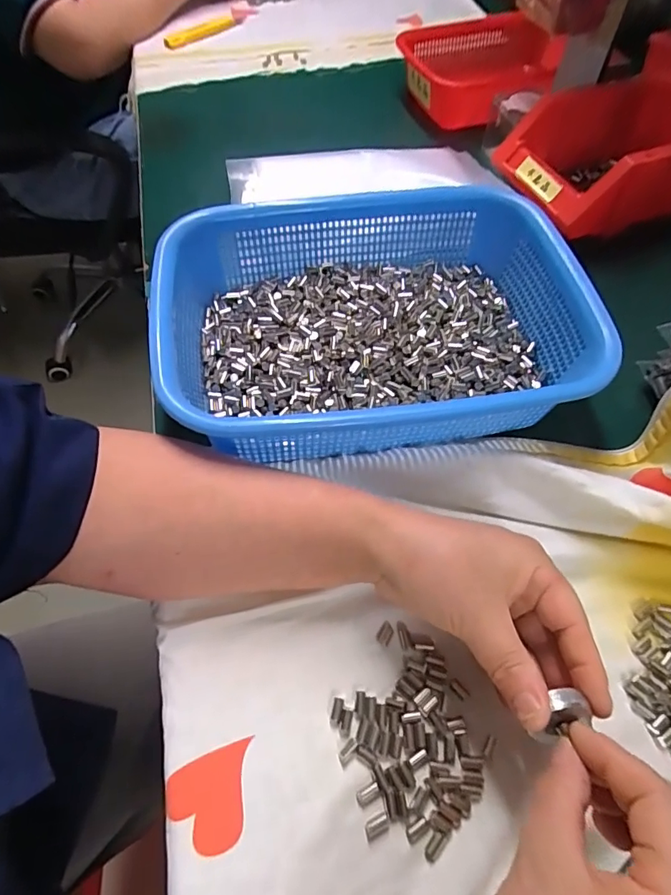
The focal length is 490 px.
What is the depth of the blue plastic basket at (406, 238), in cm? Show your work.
Opposite edges: (148, 357), (611, 318)
True span: about 33.2 cm
Apparent span = sqrt((611 - 148)^2 + (357 - 318)^2) = 465 px
Depth = focal length * true span / apparent span = 490 * 33.2 / 465 = 35.0 cm
